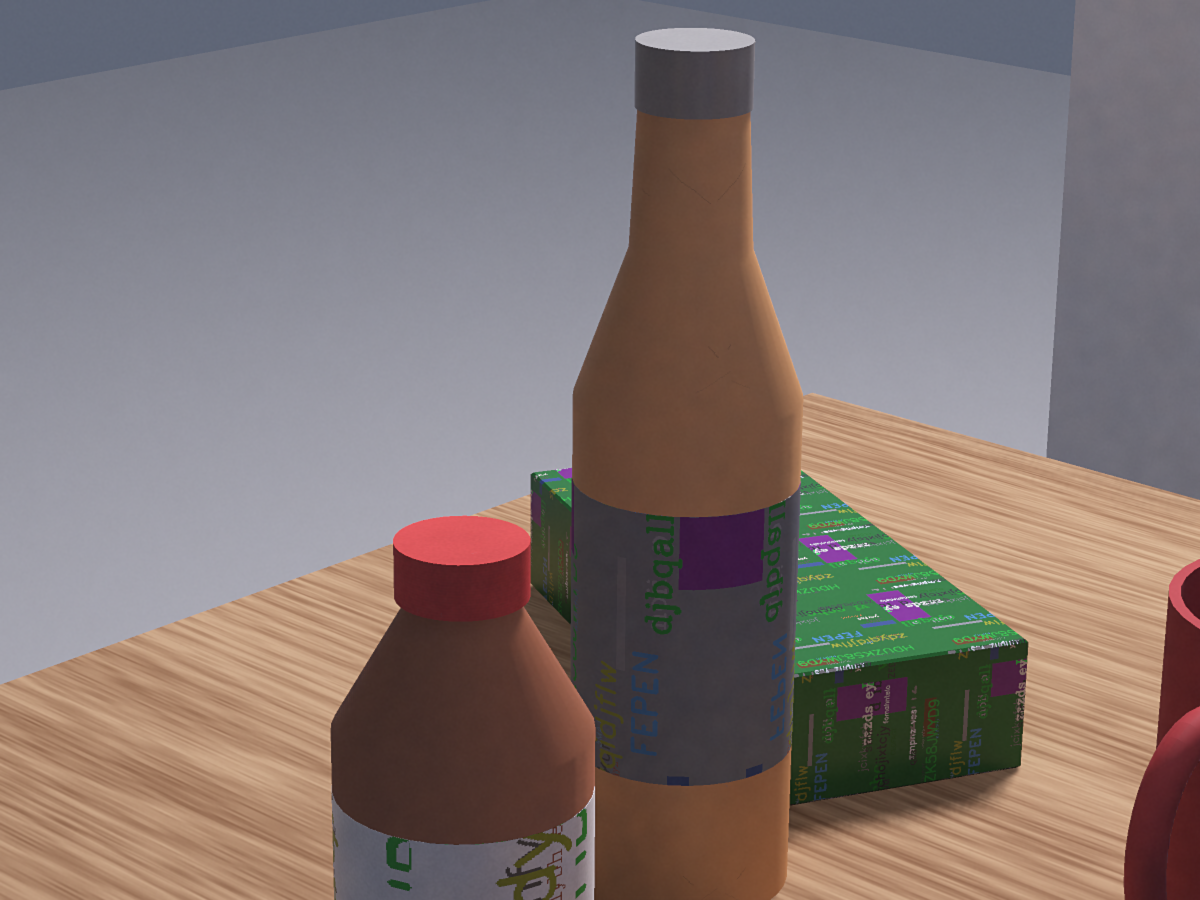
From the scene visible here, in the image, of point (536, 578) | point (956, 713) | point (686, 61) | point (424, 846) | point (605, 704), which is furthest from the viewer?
point (536, 578)

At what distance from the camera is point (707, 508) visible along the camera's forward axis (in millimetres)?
729

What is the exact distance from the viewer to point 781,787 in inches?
30.42

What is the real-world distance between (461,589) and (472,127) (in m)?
4.985

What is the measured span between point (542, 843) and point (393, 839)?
32 millimetres

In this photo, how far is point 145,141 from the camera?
5418mm

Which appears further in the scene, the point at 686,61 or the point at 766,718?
the point at 766,718

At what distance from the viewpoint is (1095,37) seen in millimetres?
1294

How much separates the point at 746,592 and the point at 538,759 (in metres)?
0.133

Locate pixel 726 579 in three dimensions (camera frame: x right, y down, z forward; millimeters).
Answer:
(32, 33, 737)

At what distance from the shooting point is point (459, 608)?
2.026 ft

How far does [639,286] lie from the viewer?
727mm

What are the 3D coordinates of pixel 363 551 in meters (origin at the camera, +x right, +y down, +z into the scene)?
(-0.282, 0.121, 3.436)

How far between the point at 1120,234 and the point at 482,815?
76.0cm

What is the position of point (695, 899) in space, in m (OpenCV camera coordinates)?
(0.025, 0.119, 0.766)

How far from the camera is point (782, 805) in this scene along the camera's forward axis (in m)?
0.776

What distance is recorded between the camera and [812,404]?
1181mm

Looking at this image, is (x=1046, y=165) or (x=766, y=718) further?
(x=1046, y=165)

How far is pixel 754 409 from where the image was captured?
2.384 ft

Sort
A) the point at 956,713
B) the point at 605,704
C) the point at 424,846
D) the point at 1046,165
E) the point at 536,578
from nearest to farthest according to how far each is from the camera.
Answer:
the point at 424,846, the point at 605,704, the point at 956,713, the point at 536,578, the point at 1046,165

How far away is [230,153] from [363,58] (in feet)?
2.930

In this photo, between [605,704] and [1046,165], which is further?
[1046,165]

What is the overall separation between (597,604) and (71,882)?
16.7cm
